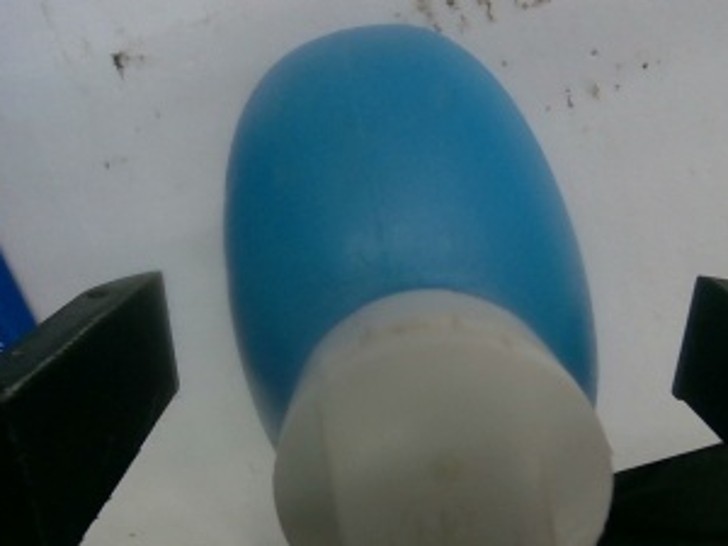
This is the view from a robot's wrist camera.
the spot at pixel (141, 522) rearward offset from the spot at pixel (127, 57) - 2.4 inches.
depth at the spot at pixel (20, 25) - 8.4 inches.
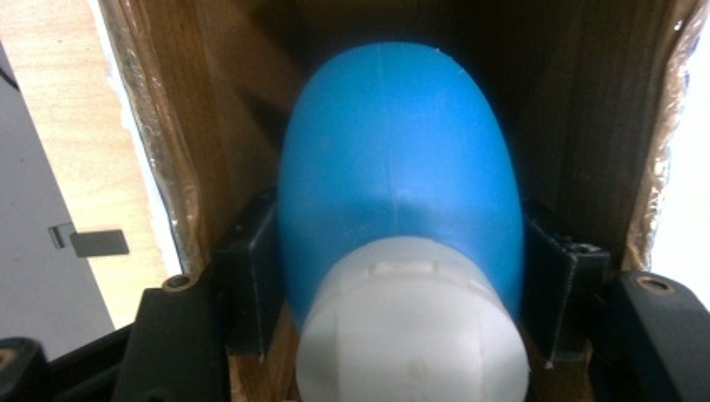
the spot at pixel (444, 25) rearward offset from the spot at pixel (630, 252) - 5.7 inches.
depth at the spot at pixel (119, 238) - 11.6 inches.
